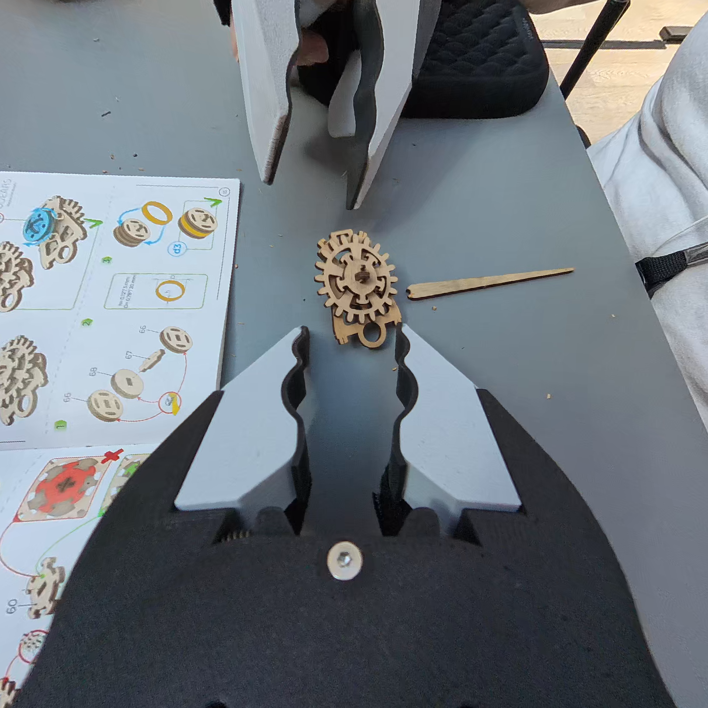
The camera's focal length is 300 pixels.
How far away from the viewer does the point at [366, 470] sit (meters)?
0.139 m

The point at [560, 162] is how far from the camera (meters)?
0.209 m

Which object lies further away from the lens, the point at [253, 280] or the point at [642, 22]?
the point at [642, 22]

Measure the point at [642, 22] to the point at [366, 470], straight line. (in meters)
2.762 m

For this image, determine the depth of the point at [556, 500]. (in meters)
0.062 m

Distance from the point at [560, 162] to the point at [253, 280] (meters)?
0.227 m

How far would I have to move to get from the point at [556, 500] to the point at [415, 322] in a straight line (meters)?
0.113 m

